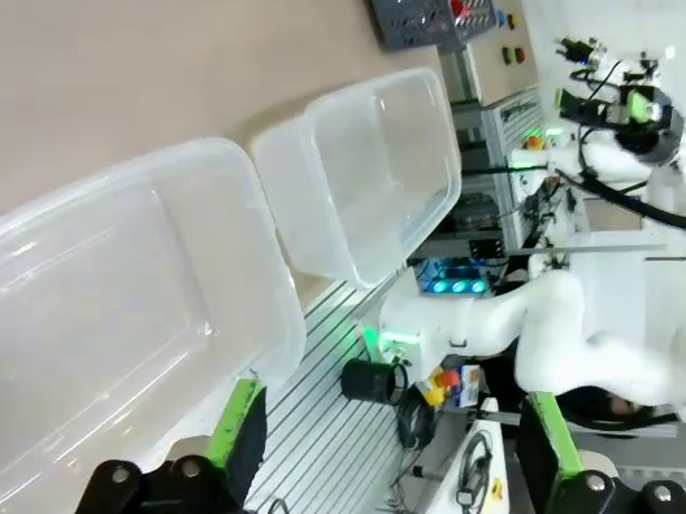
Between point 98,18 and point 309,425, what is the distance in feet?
2.266

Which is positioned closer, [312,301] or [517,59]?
[312,301]

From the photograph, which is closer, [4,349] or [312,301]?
[4,349]

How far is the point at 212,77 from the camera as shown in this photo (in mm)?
455

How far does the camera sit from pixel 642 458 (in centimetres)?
288.3

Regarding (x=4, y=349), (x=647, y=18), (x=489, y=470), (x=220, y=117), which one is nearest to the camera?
(x=4, y=349)

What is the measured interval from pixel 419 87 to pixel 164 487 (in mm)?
658

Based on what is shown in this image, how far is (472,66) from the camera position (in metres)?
1.720

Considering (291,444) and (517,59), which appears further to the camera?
(517,59)

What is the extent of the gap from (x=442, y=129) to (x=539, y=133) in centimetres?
204.4

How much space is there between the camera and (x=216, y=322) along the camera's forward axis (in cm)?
46.1

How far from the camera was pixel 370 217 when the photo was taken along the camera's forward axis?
691mm

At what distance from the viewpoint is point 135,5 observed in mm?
374

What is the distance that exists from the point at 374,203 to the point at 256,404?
0.591 m

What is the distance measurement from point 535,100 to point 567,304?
2.044m

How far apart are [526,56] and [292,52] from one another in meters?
2.248

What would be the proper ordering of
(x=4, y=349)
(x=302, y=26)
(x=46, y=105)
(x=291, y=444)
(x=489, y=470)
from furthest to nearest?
(x=489, y=470)
(x=291, y=444)
(x=302, y=26)
(x=46, y=105)
(x=4, y=349)

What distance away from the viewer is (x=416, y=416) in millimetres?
1031

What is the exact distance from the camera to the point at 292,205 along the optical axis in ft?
1.594

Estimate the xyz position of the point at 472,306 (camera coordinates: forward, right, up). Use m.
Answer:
(0.864, 0.244, -0.094)

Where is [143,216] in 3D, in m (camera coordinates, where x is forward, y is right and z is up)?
(0.395, -0.178, 0.038)

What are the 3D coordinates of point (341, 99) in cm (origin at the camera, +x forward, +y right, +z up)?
(46.4, -0.3, 16.2)

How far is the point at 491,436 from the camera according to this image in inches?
47.88
